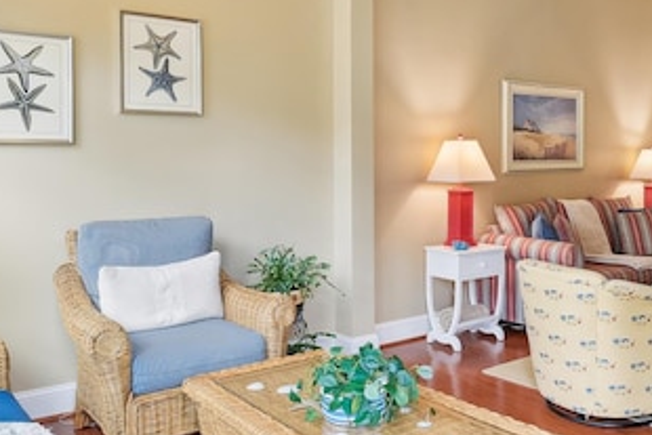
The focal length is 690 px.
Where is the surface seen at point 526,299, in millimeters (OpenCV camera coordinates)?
(1002, 406, 3371)

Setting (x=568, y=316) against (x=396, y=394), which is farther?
(x=568, y=316)

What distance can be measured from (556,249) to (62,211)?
300 cm

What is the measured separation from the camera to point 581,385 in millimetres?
3168

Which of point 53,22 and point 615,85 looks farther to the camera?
point 615,85

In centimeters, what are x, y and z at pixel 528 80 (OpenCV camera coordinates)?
(169, -114, 552)

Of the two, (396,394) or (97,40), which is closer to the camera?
(396,394)

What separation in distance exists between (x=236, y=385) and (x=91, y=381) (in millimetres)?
885

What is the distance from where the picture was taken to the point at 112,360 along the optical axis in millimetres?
2856

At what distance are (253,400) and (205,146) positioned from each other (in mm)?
2021

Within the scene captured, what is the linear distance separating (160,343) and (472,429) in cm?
155

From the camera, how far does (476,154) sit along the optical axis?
4745mm

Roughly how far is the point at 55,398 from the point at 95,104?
1.48 metres

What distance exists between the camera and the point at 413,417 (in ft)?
7.07

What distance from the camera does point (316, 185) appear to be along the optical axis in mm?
4482

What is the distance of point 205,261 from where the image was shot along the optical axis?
11.7 ft

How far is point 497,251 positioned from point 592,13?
273 cm

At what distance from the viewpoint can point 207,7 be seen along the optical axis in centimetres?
401

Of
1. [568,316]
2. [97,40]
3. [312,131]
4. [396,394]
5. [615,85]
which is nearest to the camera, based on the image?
[396,394]

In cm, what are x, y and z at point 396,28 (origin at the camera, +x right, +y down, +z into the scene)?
(50, -133, 475)

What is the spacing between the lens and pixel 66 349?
377cm

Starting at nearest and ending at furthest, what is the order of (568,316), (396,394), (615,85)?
(396,394), (568,316), (615,85)

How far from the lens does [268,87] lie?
14.0 ft
